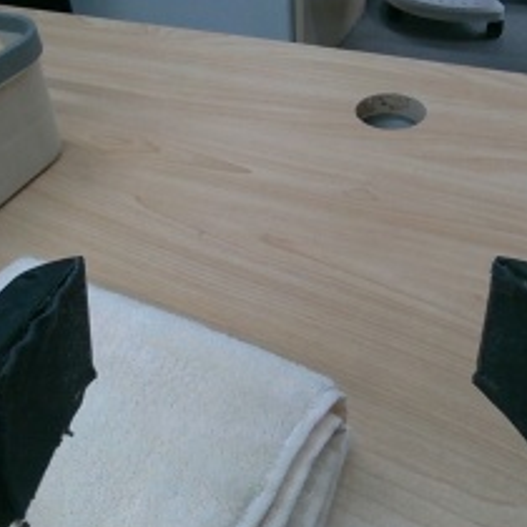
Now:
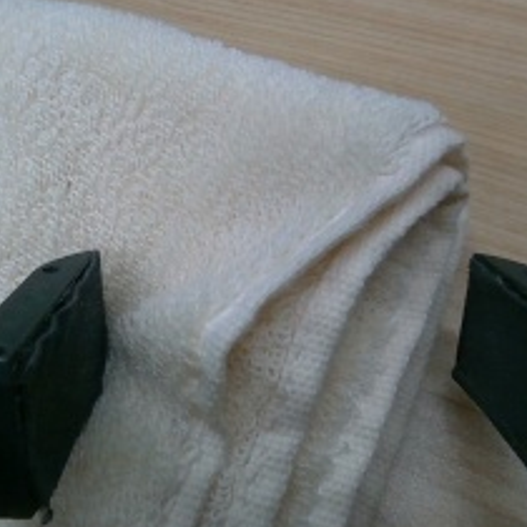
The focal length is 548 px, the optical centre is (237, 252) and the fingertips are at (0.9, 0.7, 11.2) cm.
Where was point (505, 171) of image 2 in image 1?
[376, 404]
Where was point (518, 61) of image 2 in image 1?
[386, 334]
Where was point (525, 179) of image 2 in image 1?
[387, 410]
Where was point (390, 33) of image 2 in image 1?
[314, 308]
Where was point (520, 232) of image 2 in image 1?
[383, 443]
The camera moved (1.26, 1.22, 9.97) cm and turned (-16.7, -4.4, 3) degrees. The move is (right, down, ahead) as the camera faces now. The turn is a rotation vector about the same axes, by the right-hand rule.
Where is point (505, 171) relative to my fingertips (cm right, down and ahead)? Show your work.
In image 1: (376, 404)
Lens distortion: small
Corrected for the turn = (376, 404) rotated by (16.7, 4.4, -3) degrees = (420, 234)
Shift in x = 420 − 505 = -85 px
Pixels from centre = 420 − 237 = 183 px
Depth = (focal length × move right − pixels from centre × move ahead) ÷ shift = (548 × 1.26 − 183 × 9.97) ÷ (-85) = (690.48 − 1824.51) ÷ (-85) = -1134.03 ÷ (-85) = 13.3 cm
Right of the camera = (x − centre x) × depth ÷ focal length = (505 − 237) × 13.3 ÷ 548 = 6.5 cm
Down from the camera = (y − centre y) × depth ÷ focal length = (171 − 252) × 13.3 ÷ 548 = -2.0 cm
From the fingertips = (right, down, depth) − fingertips = (6.5, -2.0, 13.3) − (0.9, 0.7, 11.2) = (5.6, -2.7, 2.1) cm
Is that point where the fingertips would close? no
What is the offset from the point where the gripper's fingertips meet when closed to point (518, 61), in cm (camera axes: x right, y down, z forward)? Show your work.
In image 1: (386, 334)
Lens distortion: small
Corrected for the turn = (386, 334) rotated by (16.7, 4.4, -3) degrees = (433, 164)
Shift in y = 164 − 61 = 103 px
Pixels from centre = 164 − 252 = -88 px
Depth = (focal length × move down − pixels from centre × move ahead) ÷ shift = (548 × 1.22 − (-88) × 9.97) ÷ 103 = (668.56 − (-877.36)) ÷ 103 = 1545.92 ÷ 103 = 15.0 cm
Right of the camera = (x − centre x) × depth ÷ focal length = (518 − 237) × 15.0 ÷ 548 = 7.7 cm
Down from the camera = (y − centre y) × depth ÷ focal length = (61 − 252) × 15.0 ÷ 548 = -5.2 cm
From the fingertips = (right, down, depth) − fingertips = (7.7, -5.2, 15.0) − (0.9, 0.7, 11.2) = (6.8, -5.9, 3.8) cm
Is that point where the fingertips would close? no
